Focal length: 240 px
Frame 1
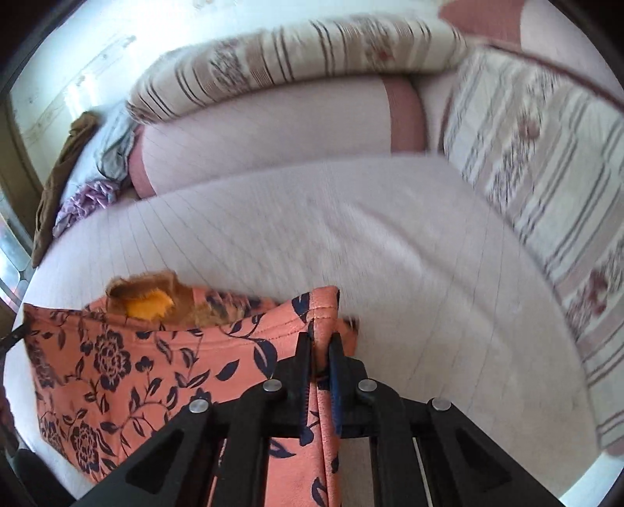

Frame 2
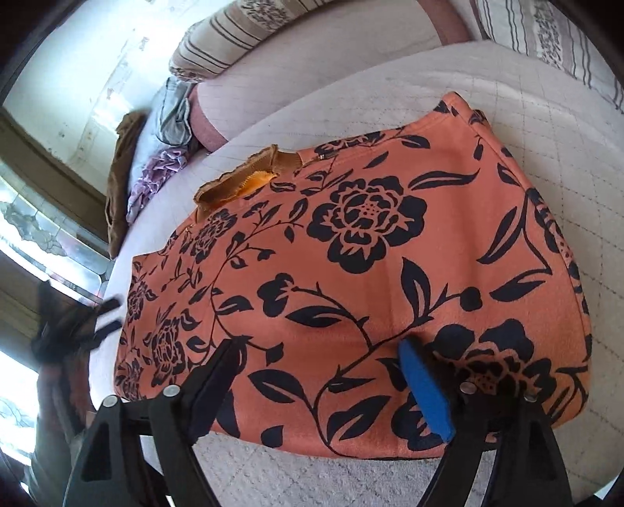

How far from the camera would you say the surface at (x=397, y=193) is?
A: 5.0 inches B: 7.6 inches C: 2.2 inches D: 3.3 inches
A
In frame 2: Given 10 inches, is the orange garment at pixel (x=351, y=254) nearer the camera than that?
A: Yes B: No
A
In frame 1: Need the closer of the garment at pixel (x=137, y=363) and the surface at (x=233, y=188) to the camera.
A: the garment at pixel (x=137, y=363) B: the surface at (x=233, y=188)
A
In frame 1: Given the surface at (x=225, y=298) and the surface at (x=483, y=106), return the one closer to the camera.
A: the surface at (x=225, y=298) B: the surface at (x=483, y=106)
A
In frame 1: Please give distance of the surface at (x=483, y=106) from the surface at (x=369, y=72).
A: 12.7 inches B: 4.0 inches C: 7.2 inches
A
